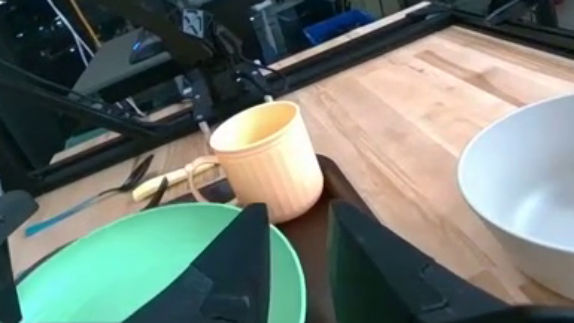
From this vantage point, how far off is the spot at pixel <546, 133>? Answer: It's about 36.4 centimetres away.
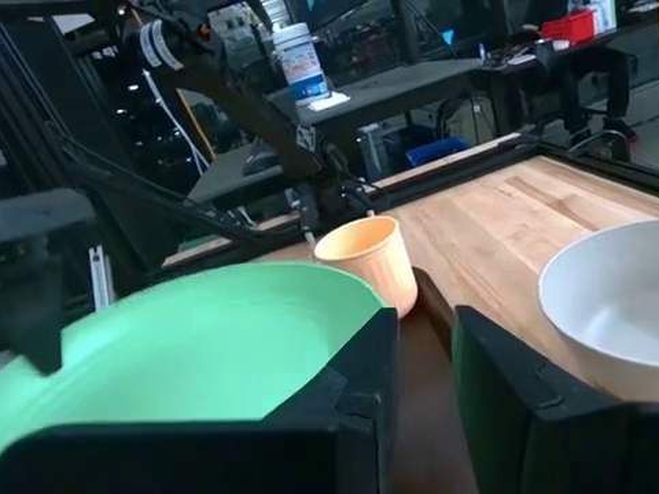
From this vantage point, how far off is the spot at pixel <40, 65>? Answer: It's about 251.4 centimetres away.
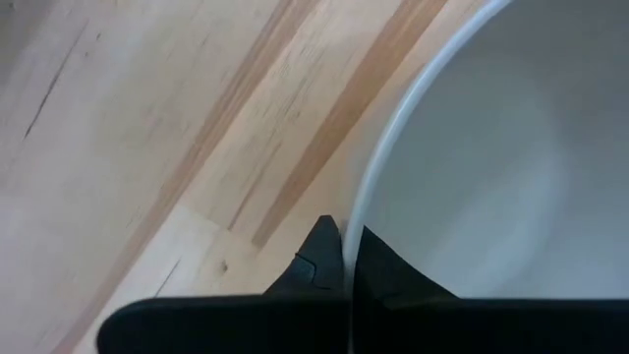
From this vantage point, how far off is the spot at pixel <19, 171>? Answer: It's about 11.7 centimetres away.
